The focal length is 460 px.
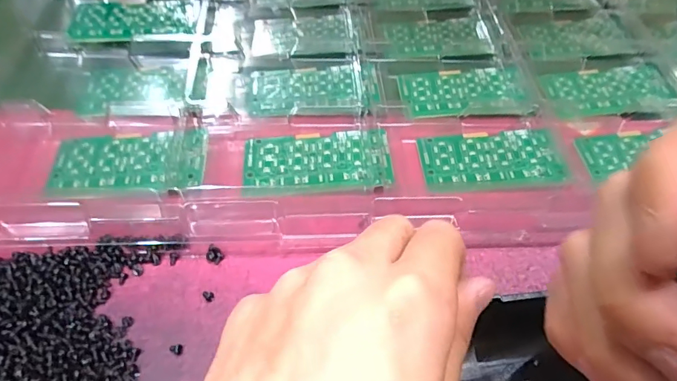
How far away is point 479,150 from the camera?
31.1 cm

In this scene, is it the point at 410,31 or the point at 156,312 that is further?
the point at 410,31

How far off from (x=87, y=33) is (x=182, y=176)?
0.16 metres

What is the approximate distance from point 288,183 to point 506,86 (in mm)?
186

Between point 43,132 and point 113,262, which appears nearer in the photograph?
point 113,262

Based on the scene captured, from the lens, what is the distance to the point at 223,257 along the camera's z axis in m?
0.26

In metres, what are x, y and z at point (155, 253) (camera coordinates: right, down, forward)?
(-0.102, 0.035, 0.257)

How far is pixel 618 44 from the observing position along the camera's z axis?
1.245 feet

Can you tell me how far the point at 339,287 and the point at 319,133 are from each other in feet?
0.63

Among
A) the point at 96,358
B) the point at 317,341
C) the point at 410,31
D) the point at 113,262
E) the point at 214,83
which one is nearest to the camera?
the point at 317,341

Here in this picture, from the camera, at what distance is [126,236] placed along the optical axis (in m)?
0.26

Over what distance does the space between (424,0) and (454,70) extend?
10.1cm

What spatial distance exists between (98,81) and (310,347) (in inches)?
11.52

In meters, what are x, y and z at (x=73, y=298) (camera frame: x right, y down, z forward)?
(-0.137, 0.056, 0.238)

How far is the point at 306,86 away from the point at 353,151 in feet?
0.24

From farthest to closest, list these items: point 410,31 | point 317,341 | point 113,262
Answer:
point 410,31 → point 113,262 → point 317,341

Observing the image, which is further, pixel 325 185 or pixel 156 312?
pixel 325 185

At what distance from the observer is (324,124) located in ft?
1.04

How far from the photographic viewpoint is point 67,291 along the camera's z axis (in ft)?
0.79

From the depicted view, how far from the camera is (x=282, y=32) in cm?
37.8

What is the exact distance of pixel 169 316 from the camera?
240mm

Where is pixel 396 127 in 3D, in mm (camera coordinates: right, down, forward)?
(39, -43, 314)

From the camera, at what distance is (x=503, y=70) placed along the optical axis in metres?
0.36
